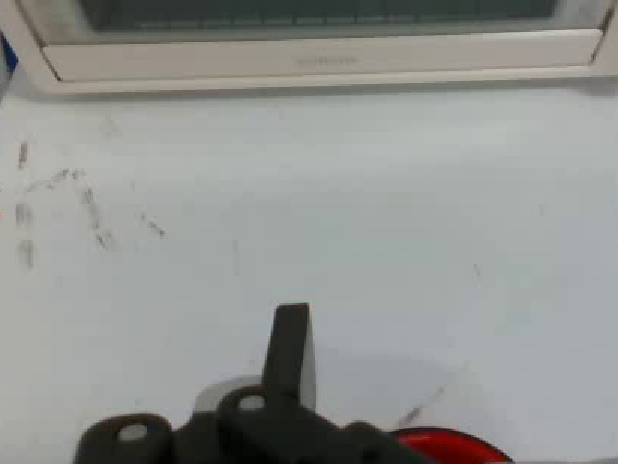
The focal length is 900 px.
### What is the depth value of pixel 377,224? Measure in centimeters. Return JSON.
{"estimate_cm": 68.1}

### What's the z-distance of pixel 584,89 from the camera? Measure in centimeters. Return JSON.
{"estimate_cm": 72.0}

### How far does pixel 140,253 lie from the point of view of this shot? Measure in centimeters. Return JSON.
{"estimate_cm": 68.2}

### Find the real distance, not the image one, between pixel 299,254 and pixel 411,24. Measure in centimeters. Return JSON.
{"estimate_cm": 18.6}

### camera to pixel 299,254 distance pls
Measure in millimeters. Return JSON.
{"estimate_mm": 674}

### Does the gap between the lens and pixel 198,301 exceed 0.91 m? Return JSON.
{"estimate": false}

